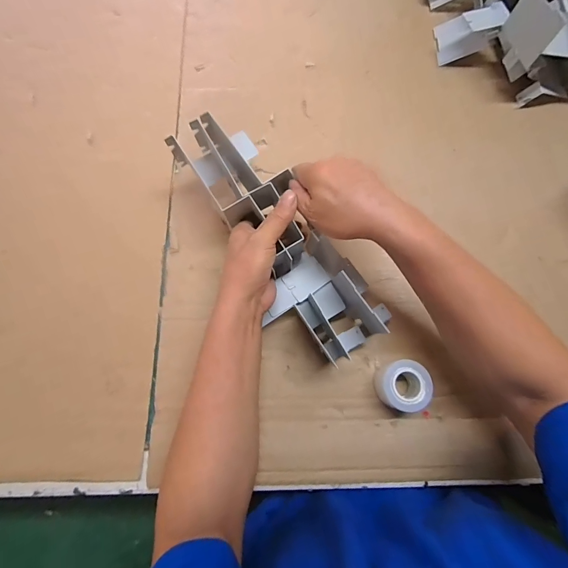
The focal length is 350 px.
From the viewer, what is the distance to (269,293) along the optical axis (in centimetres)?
38.5

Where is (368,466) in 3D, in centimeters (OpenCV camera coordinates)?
(9.7, 20.9, 41.1)

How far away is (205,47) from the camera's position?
55.3 centimetres

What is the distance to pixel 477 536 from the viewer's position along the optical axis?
0.967 ft

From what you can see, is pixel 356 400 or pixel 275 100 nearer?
pixel 356 400

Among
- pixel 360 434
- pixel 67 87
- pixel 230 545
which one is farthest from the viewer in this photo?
pixel 67 87

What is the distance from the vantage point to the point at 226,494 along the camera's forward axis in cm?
33.8

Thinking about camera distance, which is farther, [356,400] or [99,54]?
[99,54]

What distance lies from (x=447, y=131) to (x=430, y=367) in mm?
358

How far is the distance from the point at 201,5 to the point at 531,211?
2.087ft

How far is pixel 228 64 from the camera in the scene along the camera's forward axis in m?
0.55

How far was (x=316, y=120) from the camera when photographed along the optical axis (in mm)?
523

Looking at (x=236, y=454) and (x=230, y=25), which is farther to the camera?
(x=230, y=25)

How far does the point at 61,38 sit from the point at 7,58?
0.09m

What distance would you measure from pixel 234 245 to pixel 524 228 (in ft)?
1.41

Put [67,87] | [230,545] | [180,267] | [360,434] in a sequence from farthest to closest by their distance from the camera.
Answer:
[67,87]
[180,267]
[360,434]
[230,545]

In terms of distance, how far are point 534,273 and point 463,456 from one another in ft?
0.92

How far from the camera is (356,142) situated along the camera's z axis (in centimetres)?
52.4

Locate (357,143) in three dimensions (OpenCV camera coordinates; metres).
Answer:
(0.114, -0.219, 0.524)

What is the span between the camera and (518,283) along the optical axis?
50.4 centimetres

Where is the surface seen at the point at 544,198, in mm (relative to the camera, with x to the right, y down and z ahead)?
(382, -127, 502)

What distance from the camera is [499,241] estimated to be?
1.659 feet

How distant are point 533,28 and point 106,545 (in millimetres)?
1610
